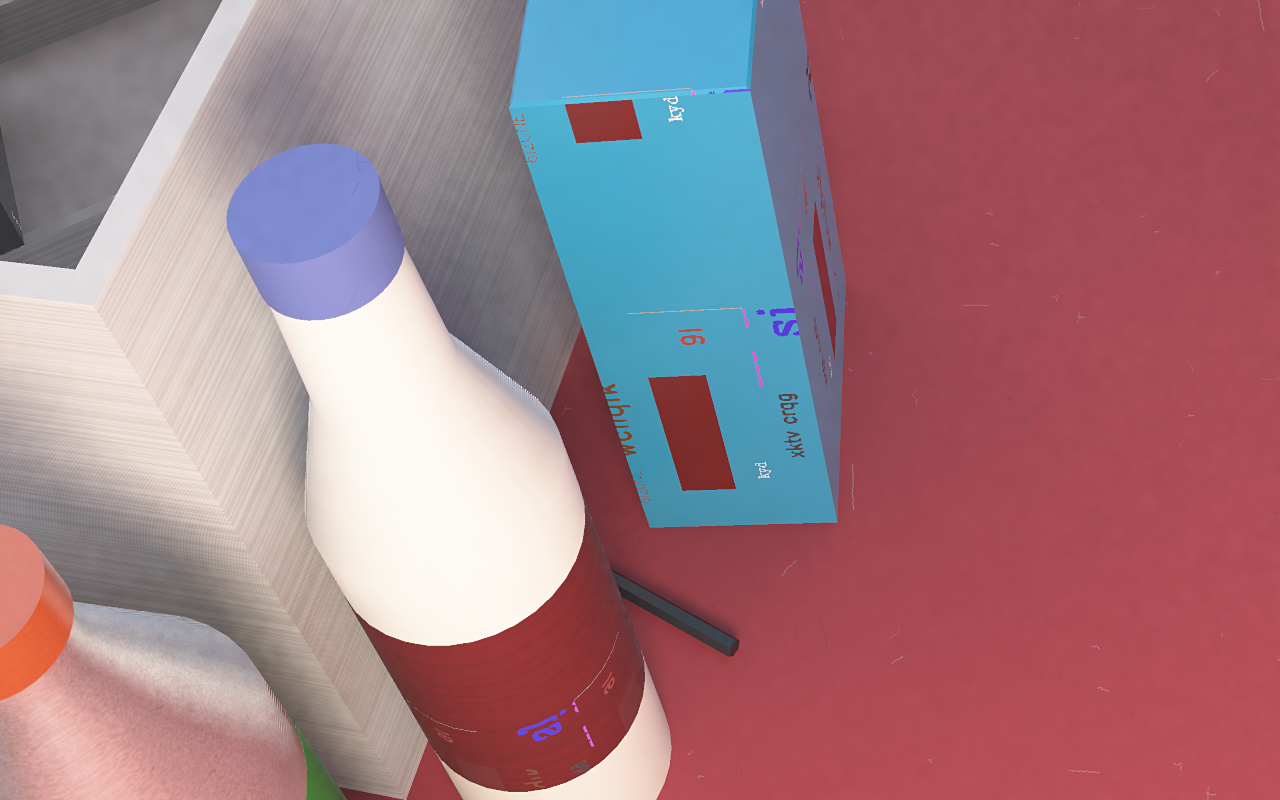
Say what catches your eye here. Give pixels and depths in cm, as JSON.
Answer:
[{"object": "box", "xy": [695, 244], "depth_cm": 50.3}]

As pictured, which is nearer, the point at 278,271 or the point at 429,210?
the point at 278,271

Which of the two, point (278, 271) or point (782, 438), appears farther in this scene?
point (782, 438)

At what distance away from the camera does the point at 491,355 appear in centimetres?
59.3

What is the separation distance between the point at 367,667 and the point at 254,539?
7.8 cm

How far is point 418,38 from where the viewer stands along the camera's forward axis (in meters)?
0.522

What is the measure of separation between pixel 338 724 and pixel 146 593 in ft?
0.217

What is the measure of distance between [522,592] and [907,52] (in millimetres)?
320

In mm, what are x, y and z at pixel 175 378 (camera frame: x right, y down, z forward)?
(-97, -4, 430)

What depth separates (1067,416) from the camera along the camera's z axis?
0.606m

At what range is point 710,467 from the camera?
581 mm

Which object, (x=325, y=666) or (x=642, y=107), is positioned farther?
(x=325, y=666)

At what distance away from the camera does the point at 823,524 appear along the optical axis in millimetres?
600

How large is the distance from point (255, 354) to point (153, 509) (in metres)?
0.042

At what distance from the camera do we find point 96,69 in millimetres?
651

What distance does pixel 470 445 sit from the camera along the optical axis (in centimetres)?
43.1

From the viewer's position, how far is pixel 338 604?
517mm

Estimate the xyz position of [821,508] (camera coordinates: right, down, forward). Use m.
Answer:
(0.052, 0.031, 0.593)
